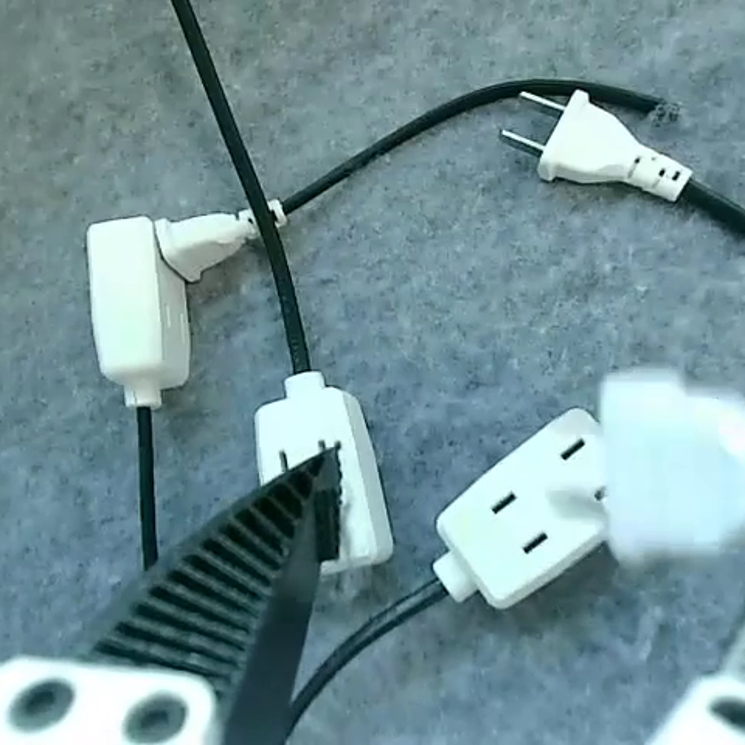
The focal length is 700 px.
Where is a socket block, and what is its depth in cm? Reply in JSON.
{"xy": [526, 530], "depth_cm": 18.0}
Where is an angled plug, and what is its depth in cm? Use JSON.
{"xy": [208, 236], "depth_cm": 23.0}
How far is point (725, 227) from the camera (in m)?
0.209
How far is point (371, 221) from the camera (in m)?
0.243
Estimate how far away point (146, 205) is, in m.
0.273
